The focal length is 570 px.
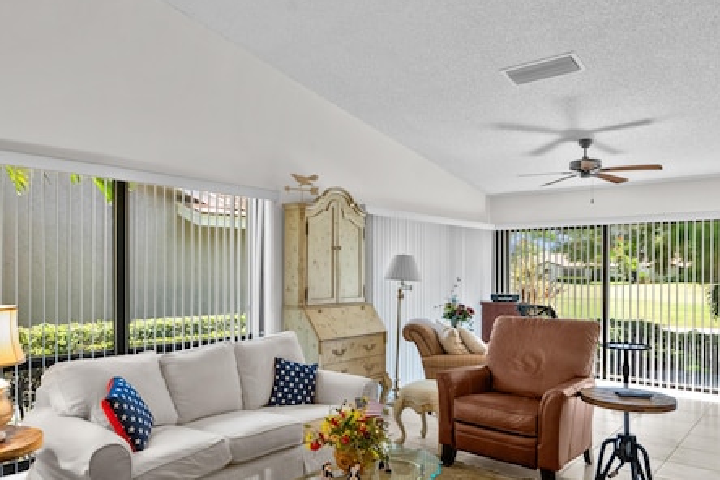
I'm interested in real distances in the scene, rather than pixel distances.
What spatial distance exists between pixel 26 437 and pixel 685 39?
442cm

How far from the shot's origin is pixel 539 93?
4751mm

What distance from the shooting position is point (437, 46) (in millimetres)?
4243

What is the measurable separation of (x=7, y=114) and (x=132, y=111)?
0.87 meters

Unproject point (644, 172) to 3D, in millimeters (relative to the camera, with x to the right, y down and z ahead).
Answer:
(3157, -737, 6694)

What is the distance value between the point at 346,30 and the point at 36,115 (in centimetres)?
218

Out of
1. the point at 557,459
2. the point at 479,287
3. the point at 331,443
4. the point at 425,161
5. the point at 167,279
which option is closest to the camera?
the point at 331,443

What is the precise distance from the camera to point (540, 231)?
8.04 metres

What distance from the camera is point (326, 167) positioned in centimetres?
552

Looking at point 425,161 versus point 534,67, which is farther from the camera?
point 425,161

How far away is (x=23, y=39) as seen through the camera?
338cm

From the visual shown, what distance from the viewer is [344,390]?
3.96 m

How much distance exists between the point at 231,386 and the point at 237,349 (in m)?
0.31

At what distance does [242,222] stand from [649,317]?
203 inches

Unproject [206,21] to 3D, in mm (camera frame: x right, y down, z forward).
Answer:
(-1196, -1685, 4405)

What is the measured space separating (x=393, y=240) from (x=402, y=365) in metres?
1.45

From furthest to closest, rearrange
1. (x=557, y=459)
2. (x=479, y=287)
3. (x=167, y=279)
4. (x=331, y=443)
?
(x=479, y=287) → (x=167, y=279) → (x=557, y=459) → (x=331, y=443)

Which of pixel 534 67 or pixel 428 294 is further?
pixel 428 294

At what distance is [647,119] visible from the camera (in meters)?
5.08

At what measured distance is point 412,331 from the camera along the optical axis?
5.55m

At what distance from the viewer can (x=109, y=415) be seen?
274 cm

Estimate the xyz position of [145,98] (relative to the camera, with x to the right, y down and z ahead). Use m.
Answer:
(-1.57, -1.03, 4.08)

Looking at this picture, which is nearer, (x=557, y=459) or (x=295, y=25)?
(x=557, y=459)
